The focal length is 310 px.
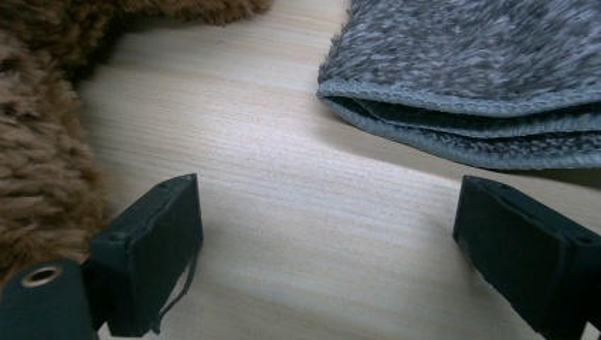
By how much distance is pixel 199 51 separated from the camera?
142 mm

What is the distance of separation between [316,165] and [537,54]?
0.081 m

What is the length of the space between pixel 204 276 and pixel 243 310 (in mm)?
16

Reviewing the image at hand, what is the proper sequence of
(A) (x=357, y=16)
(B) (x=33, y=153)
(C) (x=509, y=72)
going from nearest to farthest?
(B) (x=33, y=153) < (C) (x=509, y=72) < (A) (x=357, y=16)

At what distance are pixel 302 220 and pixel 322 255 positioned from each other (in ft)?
0.044

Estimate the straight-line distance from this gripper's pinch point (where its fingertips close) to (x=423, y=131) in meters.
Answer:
0.042

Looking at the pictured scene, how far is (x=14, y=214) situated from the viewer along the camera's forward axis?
0.073 meters

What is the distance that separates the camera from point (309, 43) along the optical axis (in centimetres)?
14.4

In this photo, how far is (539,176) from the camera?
11.0 cm

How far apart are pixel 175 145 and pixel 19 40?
0.056 meters

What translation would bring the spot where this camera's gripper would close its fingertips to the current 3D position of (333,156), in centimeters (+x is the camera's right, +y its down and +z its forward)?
(0.4, -1.1, 0.4)

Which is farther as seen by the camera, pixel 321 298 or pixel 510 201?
pixel 321 298

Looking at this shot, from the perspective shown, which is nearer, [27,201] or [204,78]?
[27,201]

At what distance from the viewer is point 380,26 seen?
0.385 feet

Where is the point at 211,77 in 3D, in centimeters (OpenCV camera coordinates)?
(-3.9, -4.1, 13.5)

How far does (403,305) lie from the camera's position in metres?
0.093

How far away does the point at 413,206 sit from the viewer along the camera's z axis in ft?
0.351

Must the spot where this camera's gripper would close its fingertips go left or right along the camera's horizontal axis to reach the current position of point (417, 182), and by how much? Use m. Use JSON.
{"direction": "right", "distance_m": 0.034}

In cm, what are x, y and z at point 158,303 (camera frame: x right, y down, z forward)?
(-3.1, 2.9, 6.6)

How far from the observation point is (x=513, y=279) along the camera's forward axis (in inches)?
2.72

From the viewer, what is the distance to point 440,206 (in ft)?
0.351

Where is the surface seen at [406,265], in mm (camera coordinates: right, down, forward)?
(34, 31, 98)

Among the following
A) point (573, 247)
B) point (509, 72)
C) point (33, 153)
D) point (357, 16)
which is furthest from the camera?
point (357, 16)

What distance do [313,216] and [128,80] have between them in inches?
4.01

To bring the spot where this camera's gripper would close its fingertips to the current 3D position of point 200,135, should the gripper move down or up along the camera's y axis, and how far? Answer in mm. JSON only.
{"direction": "up", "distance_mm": 20}

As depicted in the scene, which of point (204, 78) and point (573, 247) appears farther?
point (204, 78)

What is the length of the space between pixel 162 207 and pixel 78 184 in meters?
0.039
